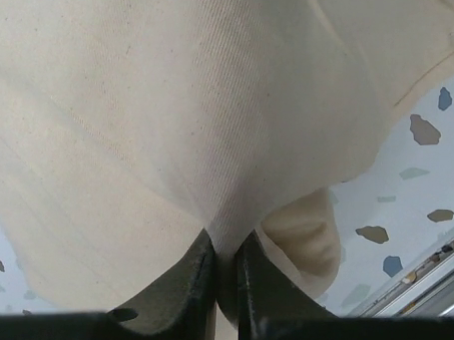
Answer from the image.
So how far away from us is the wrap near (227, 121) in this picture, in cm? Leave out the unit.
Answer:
11.6
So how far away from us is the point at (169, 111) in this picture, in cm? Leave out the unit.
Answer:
12.7
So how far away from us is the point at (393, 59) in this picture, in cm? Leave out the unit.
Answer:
18.7
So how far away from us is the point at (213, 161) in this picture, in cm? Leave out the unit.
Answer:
12.2
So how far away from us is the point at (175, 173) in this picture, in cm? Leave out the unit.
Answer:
13.5
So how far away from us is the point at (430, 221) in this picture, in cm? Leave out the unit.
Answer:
21.8
